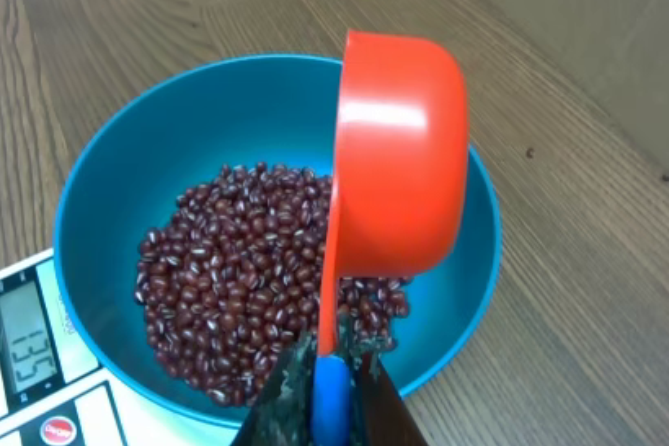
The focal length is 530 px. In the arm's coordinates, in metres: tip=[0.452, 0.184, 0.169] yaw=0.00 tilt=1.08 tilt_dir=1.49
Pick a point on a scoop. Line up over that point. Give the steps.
Scoop: at (402, 129)
Spot straight below the gripper: below the image
Error right in the image ≈ 0.009 m
Error up in the image ≈ 0.041 m
Image right, in the arm's axes = (cos(yaw), sin(yaw)) = (cos(0.00), sin(0.00)) = (1.000, 0.000)
Image up, in the arm's axes = (-sin(yaw), cos(yaw)) = (0.000, 1.000)
Move = error right · image right + error up · image up = 0.009 · (1.000, 0.000) + 0.041 · (0.000, 1.000) = (0.009, 0.041) m
New position = tip + move = (0.452, 0.184) + (0.009, 0.041) = (0.461, 0.225) m
Distance to move = √(0.009² + 0.041²) = 0.042 m
Already lined up (within 0.02 m)? 0.042 ≥ 0.02, so no
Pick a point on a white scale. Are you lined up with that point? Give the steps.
White scale: at (53, 420)
Spot straight below the gripper: below the image
Error right in the image ≈ -0.103 m
Error up in the image ≈ 0.024 m
Image right, in the arm's axes = (cos(yaw), sin(yaw)) = (cos(0.00), sin(0.00)) = (1.000, 0.000)
Image up, in the arm's axes = (-sin(yaw), cos(yaw)) = (0.000, 1.000)
Move = error right · image right + error up · image up = -0.103 · (1.000, 0.000) + 0.024 · (0.000, 1.000) = (-0.103, 0.024) m
New position = tip + move = (0.452, 0.184) + (-0.103, 0.024) = (0.349, 0.208) m
Distance to move = √((-0.103)² + 0.024²) = 0.106 m
Lined up (within 0.02 m)? 0.106 ≥ 0.02, so no
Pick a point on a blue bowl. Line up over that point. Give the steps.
Blue bowl: at (245, 108)
Spot straight below the gripper: below the image
Error right in the image ≈ -0.036 m
Error up in the image ≈ 0.158 m
Image right, in the arm's axes = (cos(yaw), sin(yaw)) = (cos(0.00), sin(0.00)) = (1.000, 0.000)
Image up, in the arm's axes = (-sin(yaw), cos(yaw)) = (0.000, 1.000)
Move = error right · image right + error up · image up = -0.036 · (1.000, 0.000) + 0.158 · (0.000, 1.000) = (-0.036, 0.158) m
New position = tip + move = (0.452, 0.184) + (-0.036, 0.158) = (0.416, 0.342) m
Distance to move = √((-0.036)² + 0.158²) = 0.162 m
Already lined up (within 0.02 m)? 0.162 ≥ 0.02, so no
